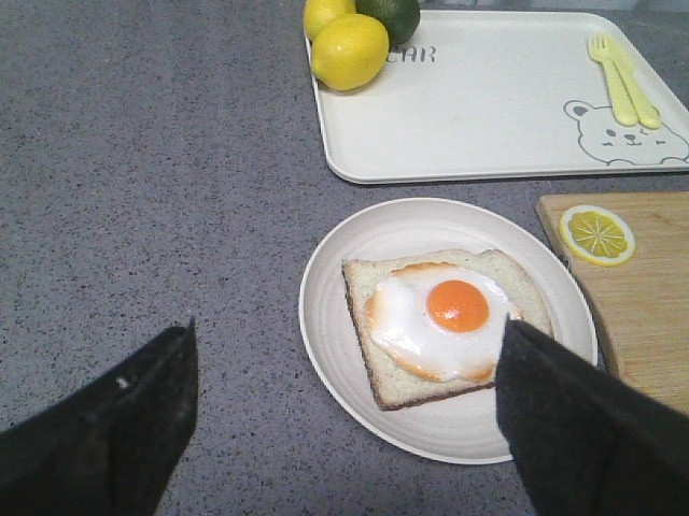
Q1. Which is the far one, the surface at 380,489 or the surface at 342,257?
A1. Depth comparison of the surface at 380,489 and the surface at 342,257: the farther is the surface at 342,257.

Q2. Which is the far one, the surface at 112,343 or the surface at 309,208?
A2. Depth comparison of the surface at 112,343 and the surface at 309,208: the farther is the surface at 309,208.

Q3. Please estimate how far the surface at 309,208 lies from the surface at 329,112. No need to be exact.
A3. The distance of the surface at 309,208 from the surface at 329,112 is about 5 inches.

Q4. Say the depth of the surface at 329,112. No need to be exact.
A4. The surface at 329,112 lies at roughly 20 inches from the camera.

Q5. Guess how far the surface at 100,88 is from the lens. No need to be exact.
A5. Seen from the camera, the surface at 100,88 lies at a depth of 20 inches.

